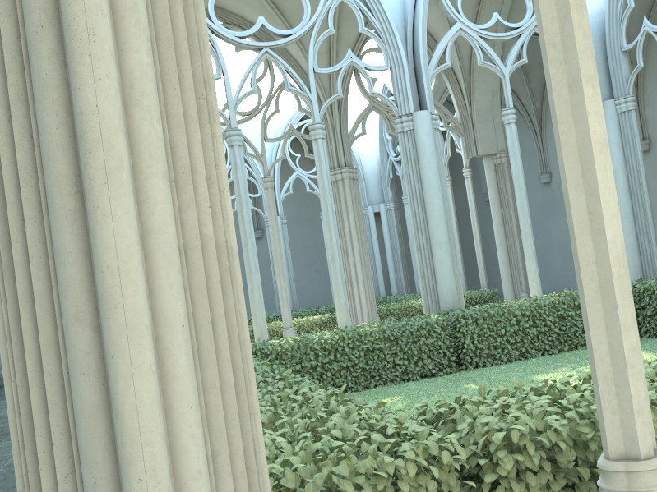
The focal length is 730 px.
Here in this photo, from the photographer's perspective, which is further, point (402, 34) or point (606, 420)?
point (402, 34)

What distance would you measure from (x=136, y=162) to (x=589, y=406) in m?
2.15

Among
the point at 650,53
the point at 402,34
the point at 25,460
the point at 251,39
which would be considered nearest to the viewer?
the point at 25,460

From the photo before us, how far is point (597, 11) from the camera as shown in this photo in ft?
42.5

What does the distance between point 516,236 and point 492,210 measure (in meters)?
0.85

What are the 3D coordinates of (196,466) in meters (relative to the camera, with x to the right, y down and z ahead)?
(-0.36, 0.61, 2.02)

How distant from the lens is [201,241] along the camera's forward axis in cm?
219

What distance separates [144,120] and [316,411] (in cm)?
231

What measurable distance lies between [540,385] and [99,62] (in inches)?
103

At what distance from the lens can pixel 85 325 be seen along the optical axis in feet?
6.46

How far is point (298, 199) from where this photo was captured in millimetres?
28854

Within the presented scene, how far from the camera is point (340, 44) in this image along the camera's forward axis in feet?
51.1

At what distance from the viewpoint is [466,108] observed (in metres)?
16.9

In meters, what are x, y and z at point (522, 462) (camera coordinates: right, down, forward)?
(0.77, 0.86, 2.87)

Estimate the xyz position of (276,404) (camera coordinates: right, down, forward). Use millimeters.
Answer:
(-301, 925, 4257)

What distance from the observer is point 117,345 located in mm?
1905

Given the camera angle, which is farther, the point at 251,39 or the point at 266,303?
the point at 266,303

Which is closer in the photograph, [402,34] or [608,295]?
[608,295]

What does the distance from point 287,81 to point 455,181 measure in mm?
18806

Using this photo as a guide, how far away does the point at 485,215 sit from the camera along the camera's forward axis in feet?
88.3

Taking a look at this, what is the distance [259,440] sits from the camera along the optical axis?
226 centimetres

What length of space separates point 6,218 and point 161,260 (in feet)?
1.55

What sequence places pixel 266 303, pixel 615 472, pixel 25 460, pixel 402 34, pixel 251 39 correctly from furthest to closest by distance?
pixel 266 303 > pixel 251 39 > pixel 402 34 > pixel 615 472 > pixel 25 460
